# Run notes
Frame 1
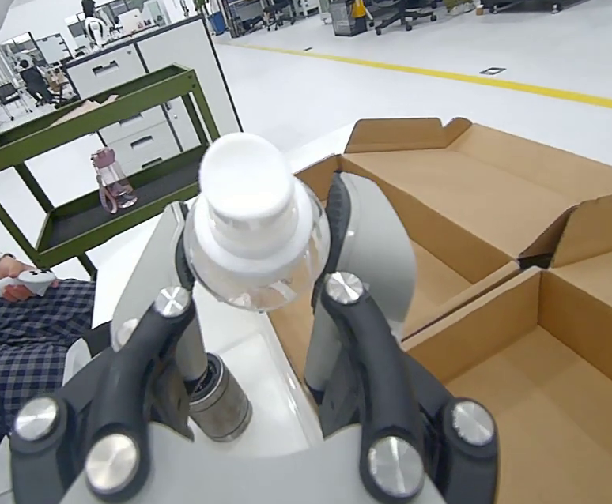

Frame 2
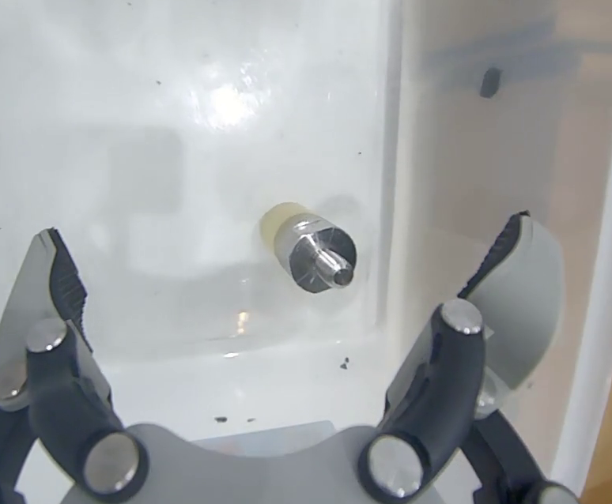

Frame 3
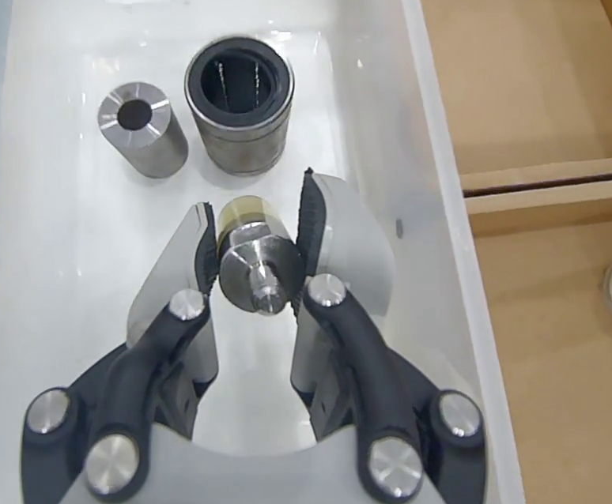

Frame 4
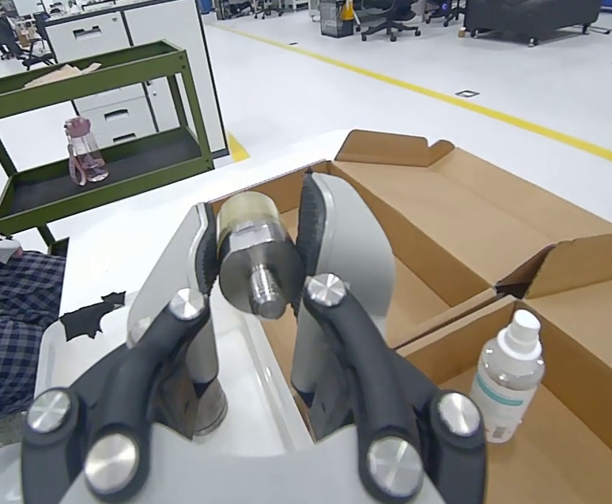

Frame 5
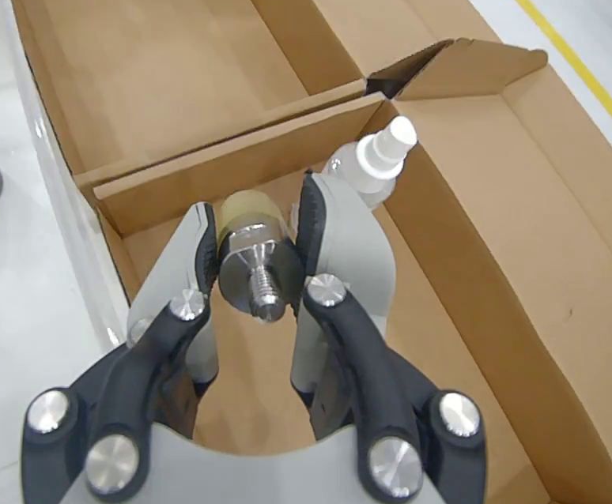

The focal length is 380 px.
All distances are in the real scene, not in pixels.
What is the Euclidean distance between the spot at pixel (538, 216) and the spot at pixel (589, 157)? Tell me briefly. Roughly 0.14m in a straight line.
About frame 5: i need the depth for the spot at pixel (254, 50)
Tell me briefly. It's 0.33m away.
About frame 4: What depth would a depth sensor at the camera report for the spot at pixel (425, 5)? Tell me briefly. Maybe 4.14m.
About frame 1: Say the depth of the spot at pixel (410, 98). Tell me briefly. I'd estimate 2.41m.
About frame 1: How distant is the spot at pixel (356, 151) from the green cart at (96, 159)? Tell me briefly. Looks like 1.00m.
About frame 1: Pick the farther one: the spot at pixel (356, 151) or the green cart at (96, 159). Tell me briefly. The more distant is the green cart at (96, 159).
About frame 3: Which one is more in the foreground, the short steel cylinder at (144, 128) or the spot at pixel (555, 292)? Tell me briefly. The short steel cylinder at (144, 128).
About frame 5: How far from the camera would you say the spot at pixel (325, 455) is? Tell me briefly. Roughly 0.06m.
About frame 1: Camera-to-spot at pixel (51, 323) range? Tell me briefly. Estimated at 0.72m.
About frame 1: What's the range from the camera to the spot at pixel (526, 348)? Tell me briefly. Somewhere near 0.35m.
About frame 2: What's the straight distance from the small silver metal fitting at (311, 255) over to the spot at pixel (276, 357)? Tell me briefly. Estimated: 0.09m.
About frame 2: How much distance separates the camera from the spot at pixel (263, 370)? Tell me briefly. The depth is 0.20m.
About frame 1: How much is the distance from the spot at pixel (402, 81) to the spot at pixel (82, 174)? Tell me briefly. About 2.70m apart.
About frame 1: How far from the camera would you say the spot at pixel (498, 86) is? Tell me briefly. Close to 2.18m.
